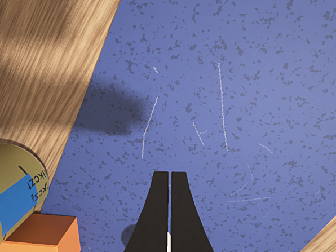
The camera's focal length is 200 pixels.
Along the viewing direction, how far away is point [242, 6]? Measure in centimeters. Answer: The depth is 12.7 cm.
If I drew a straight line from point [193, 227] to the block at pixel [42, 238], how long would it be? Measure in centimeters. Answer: Just about 16.5 cm.
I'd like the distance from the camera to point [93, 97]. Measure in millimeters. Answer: It's 155 mm away.
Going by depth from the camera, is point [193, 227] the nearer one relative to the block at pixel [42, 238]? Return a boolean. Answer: True
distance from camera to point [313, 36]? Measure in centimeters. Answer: Looks like 12.9 cm.
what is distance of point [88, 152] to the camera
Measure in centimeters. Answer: Close to 17.0 cm.
